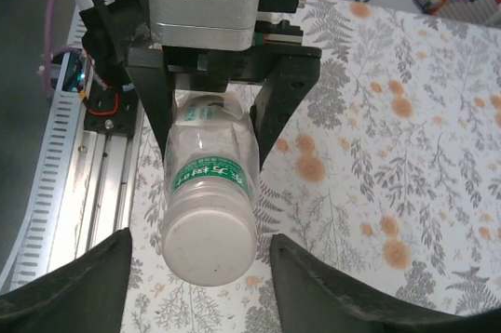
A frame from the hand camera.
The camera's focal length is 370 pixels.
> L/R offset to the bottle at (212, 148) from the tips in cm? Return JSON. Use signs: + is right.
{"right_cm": 0.6}
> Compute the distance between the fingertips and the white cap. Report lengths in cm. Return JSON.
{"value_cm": 0.7}
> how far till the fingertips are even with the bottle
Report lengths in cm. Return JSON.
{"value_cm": 6.2}
